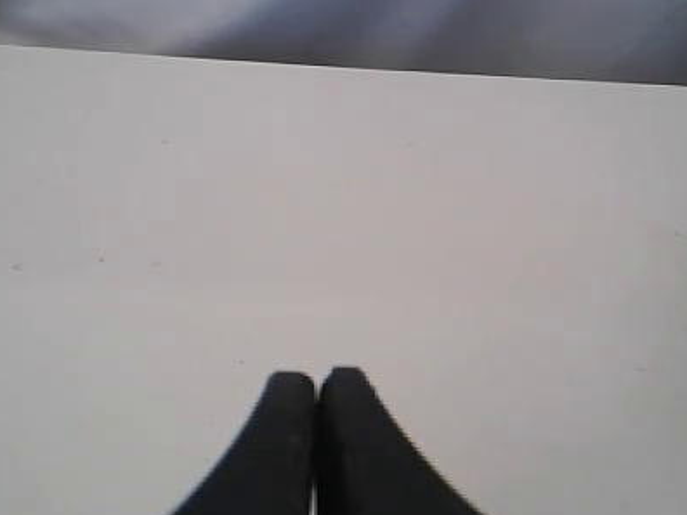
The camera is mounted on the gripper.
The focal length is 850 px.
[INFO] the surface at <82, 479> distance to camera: 33 centimeters
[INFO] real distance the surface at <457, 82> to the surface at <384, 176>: 17 centimeters
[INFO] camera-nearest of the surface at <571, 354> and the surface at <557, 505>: The surface at <557, 505>
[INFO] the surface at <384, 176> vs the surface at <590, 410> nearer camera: The surface at <590, 410>
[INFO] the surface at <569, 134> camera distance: 61 centimeters
